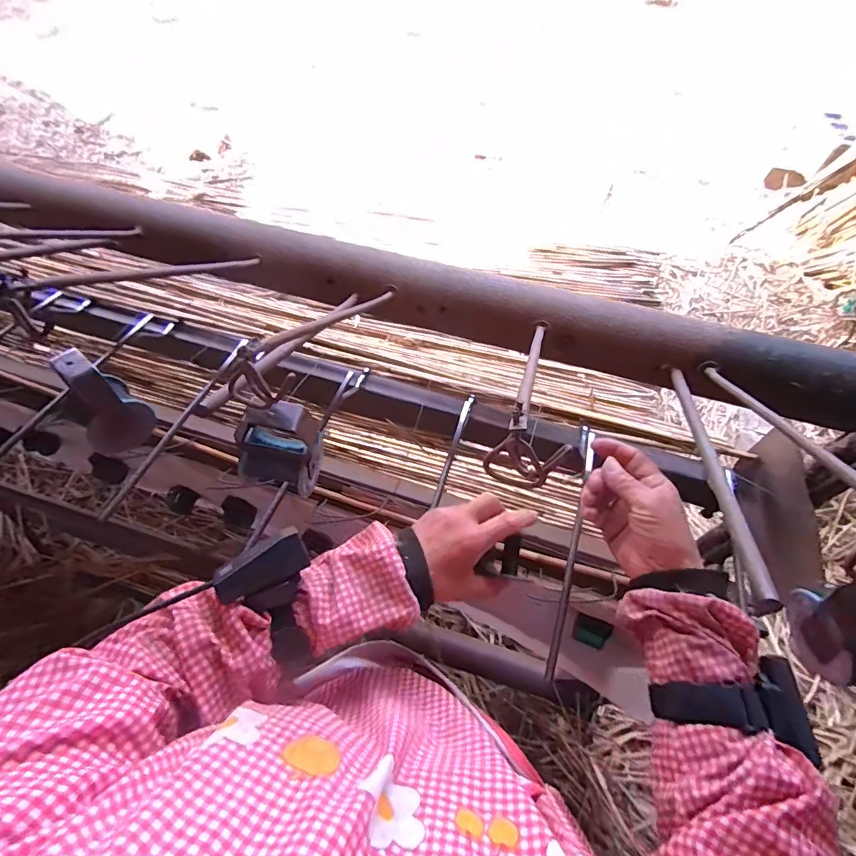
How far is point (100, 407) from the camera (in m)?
0.325
